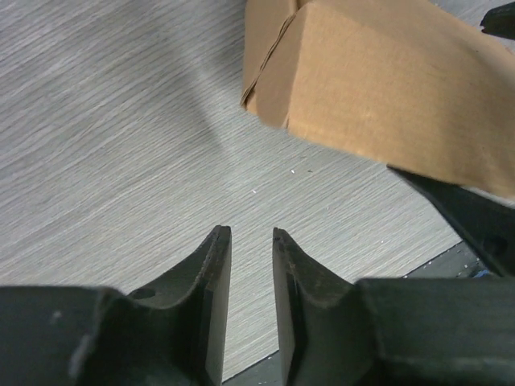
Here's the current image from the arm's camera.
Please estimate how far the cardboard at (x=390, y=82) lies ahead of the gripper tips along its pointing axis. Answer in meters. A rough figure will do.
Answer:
About 0.03 meters.
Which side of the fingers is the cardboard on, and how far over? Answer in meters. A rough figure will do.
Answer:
Right: 0.05 meters.
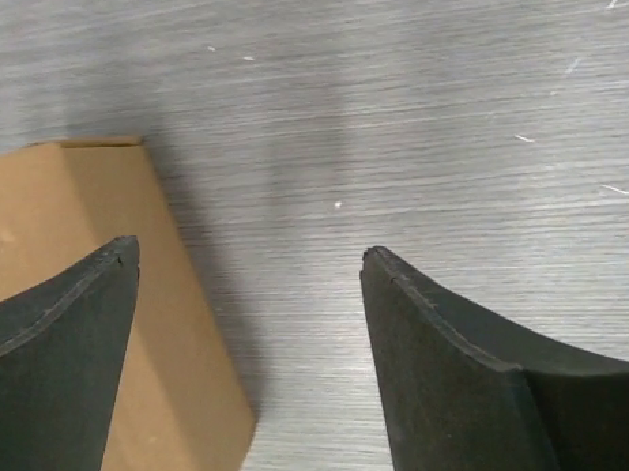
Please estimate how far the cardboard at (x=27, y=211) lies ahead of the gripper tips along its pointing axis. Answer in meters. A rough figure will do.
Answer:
About 0.04 meters.
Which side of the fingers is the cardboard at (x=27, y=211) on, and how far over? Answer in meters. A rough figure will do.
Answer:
Left: 0.09 meters.
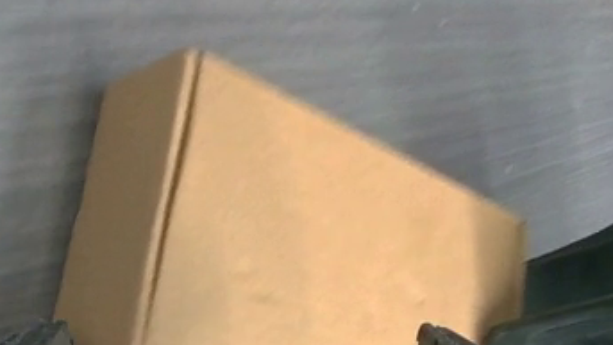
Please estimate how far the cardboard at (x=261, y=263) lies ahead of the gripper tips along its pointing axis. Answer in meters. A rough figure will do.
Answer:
About 0.05 meters.
